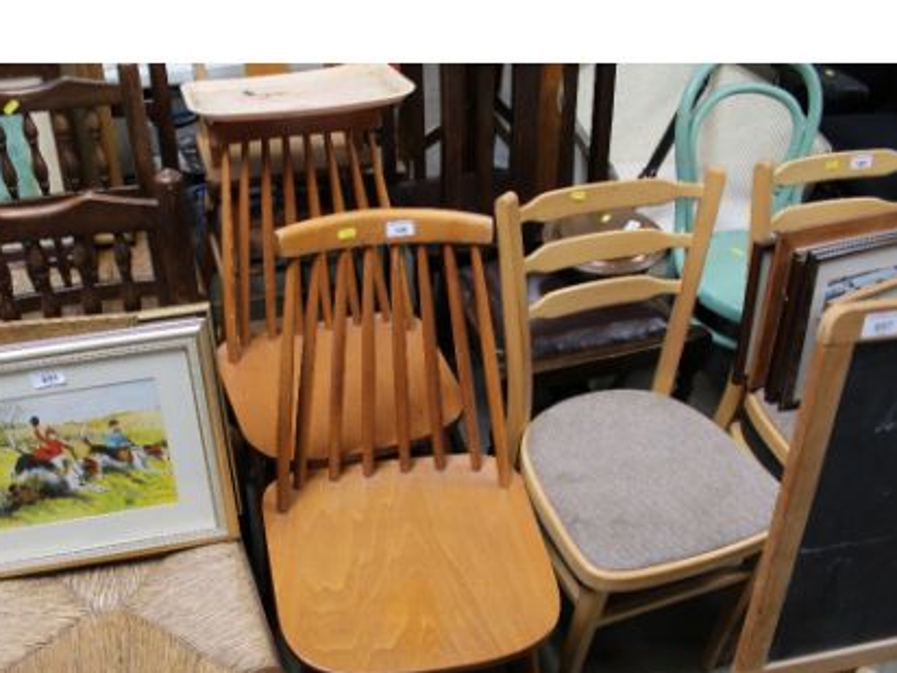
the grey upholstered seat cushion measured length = 0.37 metres
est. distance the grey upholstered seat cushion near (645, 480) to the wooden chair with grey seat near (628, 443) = 0.09 metres
